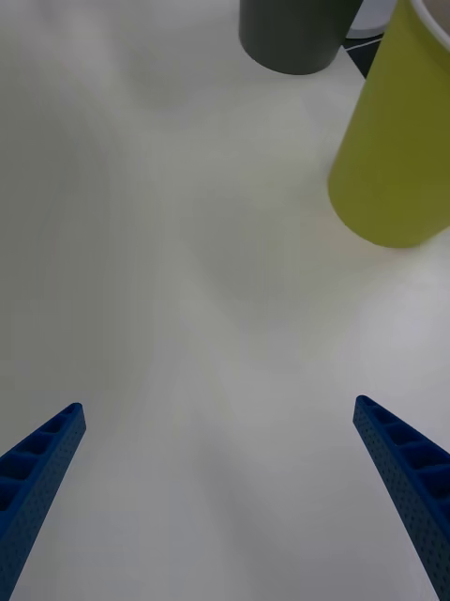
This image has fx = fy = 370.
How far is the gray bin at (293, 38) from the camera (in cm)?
53.4
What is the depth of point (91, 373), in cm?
35.8
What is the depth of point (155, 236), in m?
0.426
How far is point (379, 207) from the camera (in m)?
0.394
